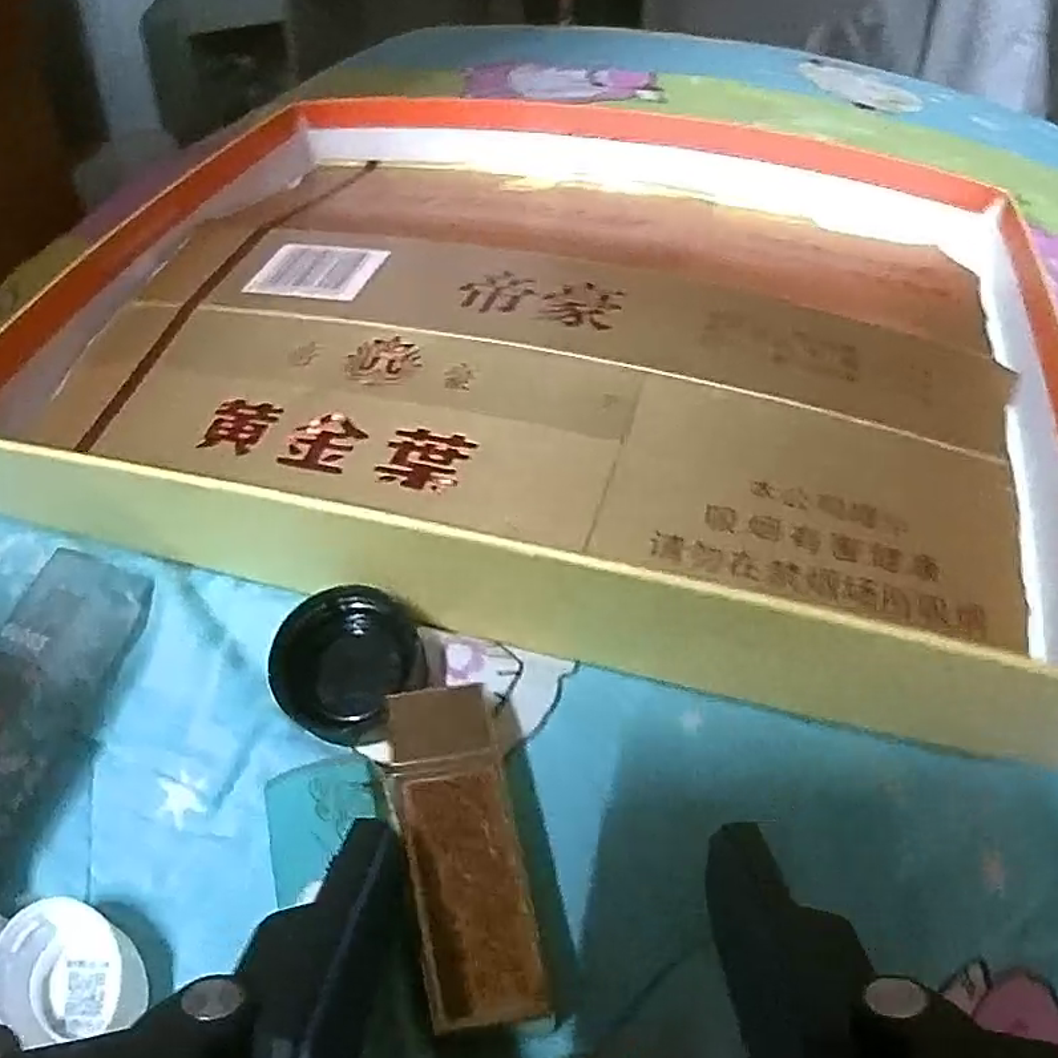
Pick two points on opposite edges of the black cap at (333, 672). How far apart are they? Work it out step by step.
Actual size ≈ 3.0 cm
Edge pixels: (291, 717), (400, 604)
Size in the image = √((400 − 291)² + (717 − 604)²) = 157 px
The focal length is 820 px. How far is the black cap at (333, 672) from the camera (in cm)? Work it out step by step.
Distance = focal length × actual size / size in the image = 820 × 3.0 / 157 = 15.7 cm
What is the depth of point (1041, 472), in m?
0.185
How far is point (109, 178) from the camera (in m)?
1.962
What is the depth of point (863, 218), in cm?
26.9
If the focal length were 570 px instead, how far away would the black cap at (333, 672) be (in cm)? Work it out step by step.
Distance = focal length × actual size / size in the image = 570 × 3.0 / 157 = 10.9 cm
